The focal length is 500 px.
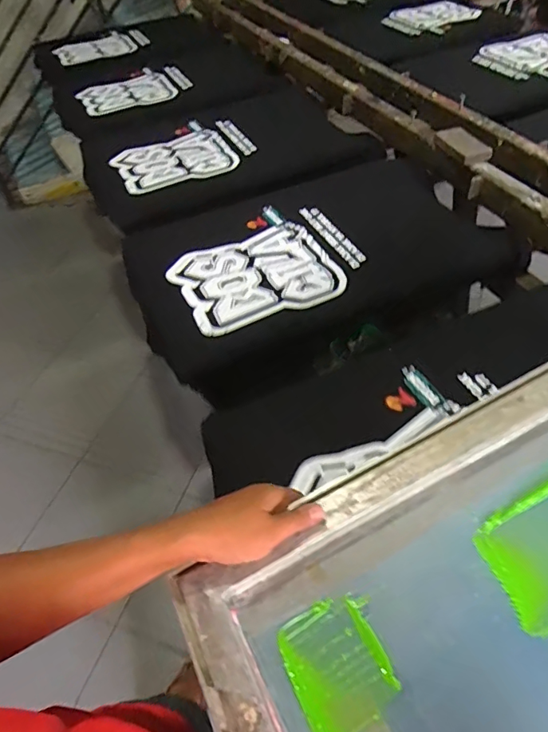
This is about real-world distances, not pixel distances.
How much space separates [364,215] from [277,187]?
0.688 ft

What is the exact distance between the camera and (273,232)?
93.4 centimetres

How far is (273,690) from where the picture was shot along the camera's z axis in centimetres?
41.4

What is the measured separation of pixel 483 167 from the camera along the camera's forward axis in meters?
0.958

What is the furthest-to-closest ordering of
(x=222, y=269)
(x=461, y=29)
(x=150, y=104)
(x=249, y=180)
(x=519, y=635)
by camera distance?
(x=461, y=29)
(x=150, y=104)
(x=249, y=180)
(x=222, y=269)
(x=519, y=635)

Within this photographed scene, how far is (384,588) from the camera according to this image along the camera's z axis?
449mm

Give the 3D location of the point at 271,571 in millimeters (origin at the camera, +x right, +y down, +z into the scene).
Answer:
(-2, 190, 467)

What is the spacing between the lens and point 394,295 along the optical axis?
0.790 meters

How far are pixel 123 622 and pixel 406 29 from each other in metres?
1.982

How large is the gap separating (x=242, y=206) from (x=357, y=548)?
71.1 centimetres

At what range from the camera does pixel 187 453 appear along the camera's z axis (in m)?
1.752

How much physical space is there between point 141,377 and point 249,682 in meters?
1.505

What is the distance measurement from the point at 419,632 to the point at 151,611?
1.075m

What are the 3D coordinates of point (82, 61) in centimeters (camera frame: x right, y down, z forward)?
(-63.6, -101.0, 161.8)

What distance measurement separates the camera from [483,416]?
0.503 m

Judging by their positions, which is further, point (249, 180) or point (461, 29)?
point (461, 29)

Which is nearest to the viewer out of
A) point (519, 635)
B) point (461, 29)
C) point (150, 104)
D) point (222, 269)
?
point (519, 635)

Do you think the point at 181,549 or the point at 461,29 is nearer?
the point at 181,549

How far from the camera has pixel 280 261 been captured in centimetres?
87.7

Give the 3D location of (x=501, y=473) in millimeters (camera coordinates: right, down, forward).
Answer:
(221, 104, 489)

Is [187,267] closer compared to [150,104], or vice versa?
[187,267]

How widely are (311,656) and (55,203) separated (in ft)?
8.930

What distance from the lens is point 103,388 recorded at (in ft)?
6.039
